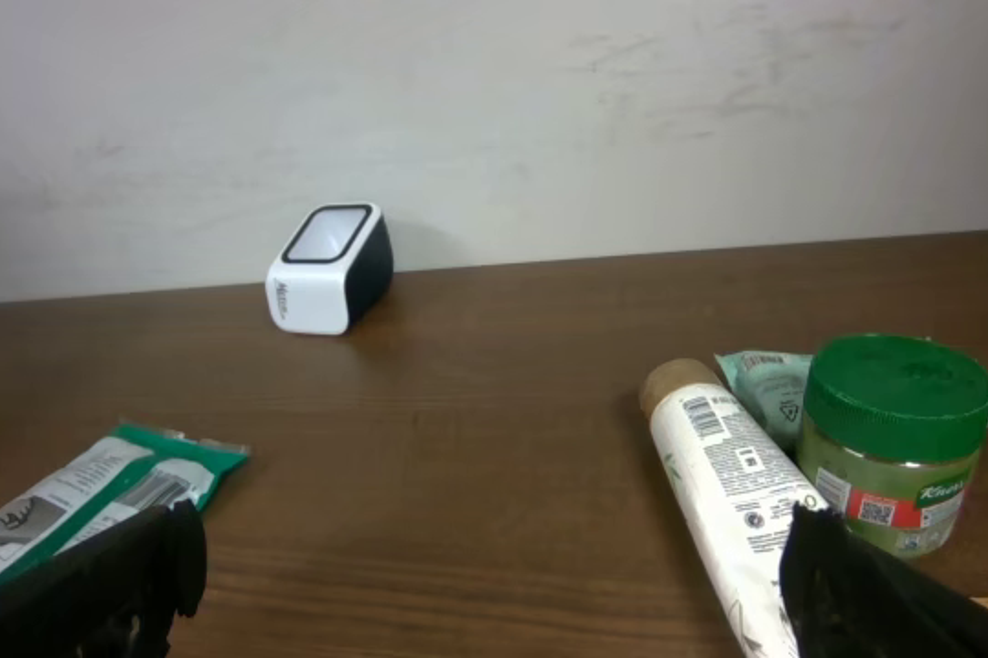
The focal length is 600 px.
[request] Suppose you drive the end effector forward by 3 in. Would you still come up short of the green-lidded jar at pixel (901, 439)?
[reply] Yes.
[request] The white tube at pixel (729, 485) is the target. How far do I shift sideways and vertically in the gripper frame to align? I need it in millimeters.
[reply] 109 mm right and 98 mm down.
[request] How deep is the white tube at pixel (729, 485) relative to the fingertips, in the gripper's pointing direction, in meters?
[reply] Approximately 0.134 m.
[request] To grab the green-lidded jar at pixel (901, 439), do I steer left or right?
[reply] Right.
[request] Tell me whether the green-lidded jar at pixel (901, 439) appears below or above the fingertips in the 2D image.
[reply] Above.
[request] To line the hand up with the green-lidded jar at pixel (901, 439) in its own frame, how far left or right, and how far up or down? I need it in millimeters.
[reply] 168 mm right and 67 mm down.
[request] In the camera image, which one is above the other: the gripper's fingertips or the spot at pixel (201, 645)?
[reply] The gripper's fingertips.
